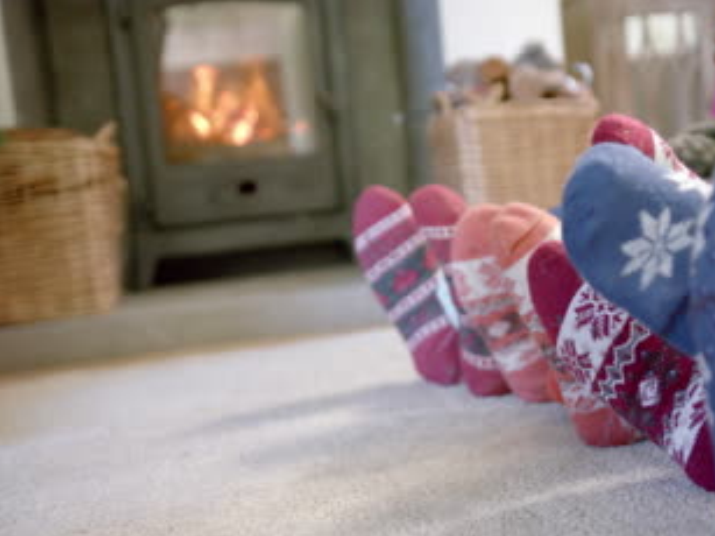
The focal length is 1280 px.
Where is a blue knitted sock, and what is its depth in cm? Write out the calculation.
Pixel: (634, 234)
Edges: (602, 145), (685, 353)
Apparent span = √((685 - 602)² + (353 - 145)²) = 224 px
Real span ≈ 14.9 cm
Depth = focal length × real span / apparent span = 1280 × 14.9 / 224 = 85.1 cm
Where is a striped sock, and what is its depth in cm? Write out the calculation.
Pixel: (439, 243)
Edges: (429, 185), (487, 395)
Apparent span = √((487 - 429)² + (395 - 185)²) = 218 px
Real span ≈ 22.4 cm
Depth = focal length × real span / apparent span = 1280 × 22.4 / 218 = 131.5 cm
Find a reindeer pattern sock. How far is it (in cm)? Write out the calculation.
Pixel: (406, 280)
Edges: (369, 187), (448, 383)
Apparent span = √((448 - 369)² + (383 - 187)²) = 211 px
Real span ≈ 22.5 cm
Depth = focal length × real span / apparent span = 1280 × 22.5 / 211 = 136.5 cm
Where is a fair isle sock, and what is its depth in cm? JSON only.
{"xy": [625, 367], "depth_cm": 96.2}
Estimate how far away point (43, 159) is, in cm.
178.2
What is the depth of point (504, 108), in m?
1.86
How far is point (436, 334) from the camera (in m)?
1.34
